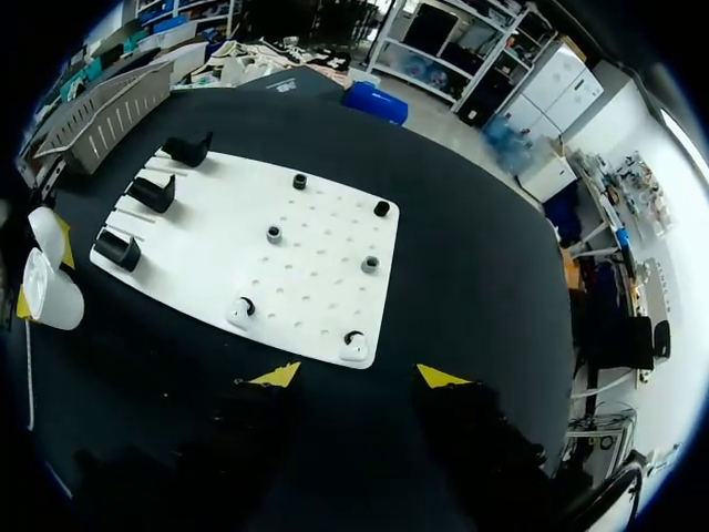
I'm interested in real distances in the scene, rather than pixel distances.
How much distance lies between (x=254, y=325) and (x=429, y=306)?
0.489ft

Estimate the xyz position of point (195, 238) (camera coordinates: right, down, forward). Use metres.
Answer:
(-0.135, -0.033, 0.157)

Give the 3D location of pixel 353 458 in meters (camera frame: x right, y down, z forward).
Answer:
(-0.004, 0.140, 0.142)

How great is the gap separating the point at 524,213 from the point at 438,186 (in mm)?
210

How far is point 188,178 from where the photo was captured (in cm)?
17.0

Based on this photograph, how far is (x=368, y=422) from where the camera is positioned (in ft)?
0.511

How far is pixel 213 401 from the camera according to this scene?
0.128 meters

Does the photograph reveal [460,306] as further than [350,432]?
Yes

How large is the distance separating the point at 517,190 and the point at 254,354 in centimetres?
267.3

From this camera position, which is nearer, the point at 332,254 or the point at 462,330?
the point at 332,254

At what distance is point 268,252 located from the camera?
172 mm

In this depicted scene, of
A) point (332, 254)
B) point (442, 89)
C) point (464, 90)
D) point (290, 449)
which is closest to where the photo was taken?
point (290, 449)

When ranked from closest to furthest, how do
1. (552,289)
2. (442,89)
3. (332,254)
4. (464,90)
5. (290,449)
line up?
(290,449) → (332,254) → (552,289) → (464,90) → (442,89)

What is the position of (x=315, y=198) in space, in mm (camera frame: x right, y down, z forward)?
(-40, -72, 201)

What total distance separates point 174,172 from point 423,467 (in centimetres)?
37.4

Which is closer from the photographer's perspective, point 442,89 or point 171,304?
point 171,304

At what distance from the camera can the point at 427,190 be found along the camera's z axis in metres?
0.264

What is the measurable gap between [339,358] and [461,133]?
2.698 m

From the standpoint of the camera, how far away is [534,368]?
22.5cm

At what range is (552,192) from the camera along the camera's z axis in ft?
5.888

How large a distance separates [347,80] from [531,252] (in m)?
0.953

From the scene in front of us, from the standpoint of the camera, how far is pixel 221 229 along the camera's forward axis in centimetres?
16.6

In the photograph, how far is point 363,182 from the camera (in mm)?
237
